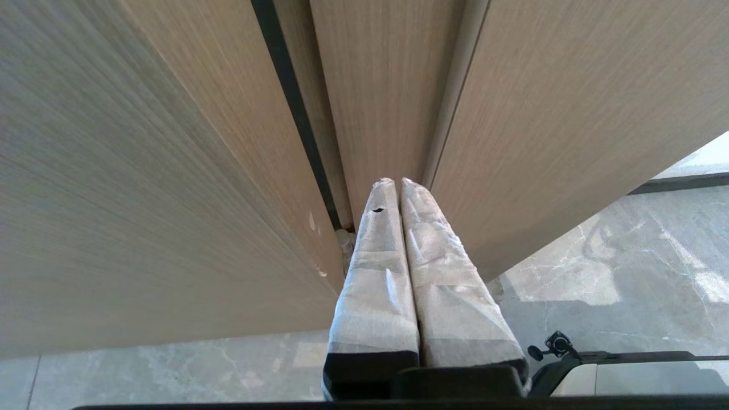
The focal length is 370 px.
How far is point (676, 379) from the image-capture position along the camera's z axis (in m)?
0.422

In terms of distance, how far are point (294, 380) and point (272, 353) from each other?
0.065 metres

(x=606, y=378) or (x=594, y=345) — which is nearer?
(x=606, y=378)

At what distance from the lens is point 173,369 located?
69.1 centimetres

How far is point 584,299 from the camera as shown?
26.72 inches

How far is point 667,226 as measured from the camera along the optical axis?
722 mm

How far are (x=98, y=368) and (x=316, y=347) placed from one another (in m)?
0.422

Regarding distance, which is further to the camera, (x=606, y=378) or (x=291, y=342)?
(x=291, y=342)

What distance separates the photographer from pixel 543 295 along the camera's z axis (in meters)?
0.686

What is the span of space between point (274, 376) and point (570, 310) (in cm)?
54.9

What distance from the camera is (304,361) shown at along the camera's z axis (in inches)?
26.73

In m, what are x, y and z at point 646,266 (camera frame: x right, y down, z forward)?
(0.528, 0.104, 0.695)

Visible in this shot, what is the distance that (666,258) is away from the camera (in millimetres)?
698

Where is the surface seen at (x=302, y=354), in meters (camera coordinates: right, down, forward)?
(-0.117, 0.264, 0.683)

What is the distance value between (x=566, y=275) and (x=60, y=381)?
975mm

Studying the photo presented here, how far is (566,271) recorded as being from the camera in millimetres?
699

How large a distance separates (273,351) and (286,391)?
74mm

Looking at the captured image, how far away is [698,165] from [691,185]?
2.01 inches

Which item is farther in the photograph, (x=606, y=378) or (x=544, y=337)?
(x=544, y=337)

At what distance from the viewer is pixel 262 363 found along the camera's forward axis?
2.242 ft

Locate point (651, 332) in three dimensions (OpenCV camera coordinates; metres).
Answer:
(0.503, 0.214, 0.651)
